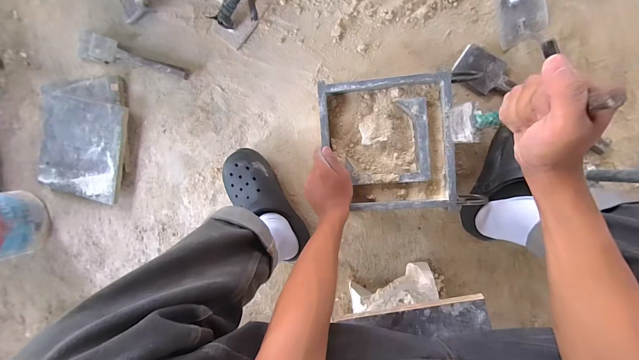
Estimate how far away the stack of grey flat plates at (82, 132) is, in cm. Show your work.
Edge pixels: (104, 76), (104, 203)
Physical span ≈ 33.6 cm
Span in pixels = 203 − 76 = 127 px
Focal length ≈ 280 px
Depth = focal length × physical span / span in pixels = 280 × 33.6 / 127 = 74.1 cm
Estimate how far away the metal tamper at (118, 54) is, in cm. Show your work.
Edge pixels: (78, 42), (188, 78)
Physical span ≈ 28.9 cm
Span in pixels = √((188 − 78)² + (78 − 42)²) = 116 px
Depth = focal length × physical span / span in pixels = 280 × 28.9 / 116 = 69.8 cm
